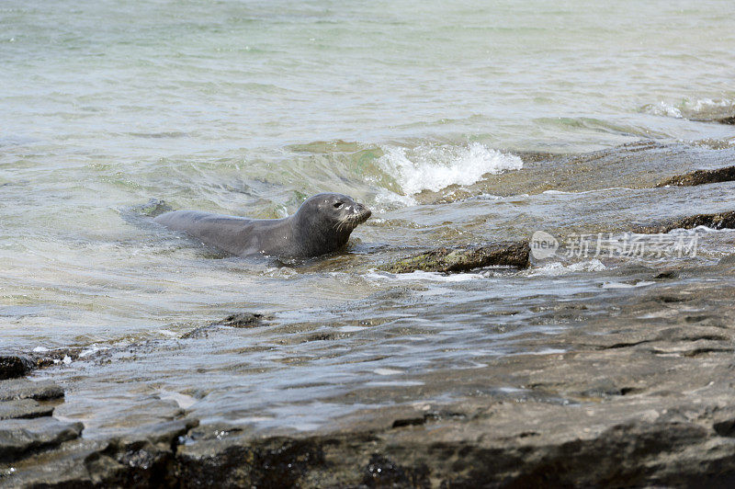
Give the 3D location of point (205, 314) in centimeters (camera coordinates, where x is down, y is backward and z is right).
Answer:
(45, -1072, -103)

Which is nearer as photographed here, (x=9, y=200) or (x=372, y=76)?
(x=9, y=200)

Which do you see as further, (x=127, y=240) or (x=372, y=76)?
(x=372, y=76)

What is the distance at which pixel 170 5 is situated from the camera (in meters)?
59.8

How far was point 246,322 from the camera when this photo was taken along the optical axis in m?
9.43

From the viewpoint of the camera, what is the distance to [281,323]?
9.17 m

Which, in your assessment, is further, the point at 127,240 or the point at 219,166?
the point at 219,166

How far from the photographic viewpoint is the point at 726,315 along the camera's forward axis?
648cm

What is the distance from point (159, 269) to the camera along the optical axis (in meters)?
14.6

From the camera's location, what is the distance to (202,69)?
41.2 metres

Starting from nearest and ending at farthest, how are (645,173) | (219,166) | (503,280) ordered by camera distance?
(503,280), (645,173), (219,166)

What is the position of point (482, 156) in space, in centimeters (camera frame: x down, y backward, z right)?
(-135, -2589, 177)

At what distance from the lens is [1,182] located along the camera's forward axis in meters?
22.9

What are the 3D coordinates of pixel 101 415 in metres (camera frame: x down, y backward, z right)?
(0.58, -5.70, -0.90)

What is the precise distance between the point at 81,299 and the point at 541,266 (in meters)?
3.24

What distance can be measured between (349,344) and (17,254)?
27.8 ft

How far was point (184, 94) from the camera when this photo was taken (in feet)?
120

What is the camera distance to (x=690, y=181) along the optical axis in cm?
1659

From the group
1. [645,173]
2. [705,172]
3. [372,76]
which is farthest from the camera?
[372,76]

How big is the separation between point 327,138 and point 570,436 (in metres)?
23.7

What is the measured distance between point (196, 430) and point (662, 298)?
2.90 m

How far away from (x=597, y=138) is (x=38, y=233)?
12562 mm

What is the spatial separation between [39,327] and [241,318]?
4.09ft
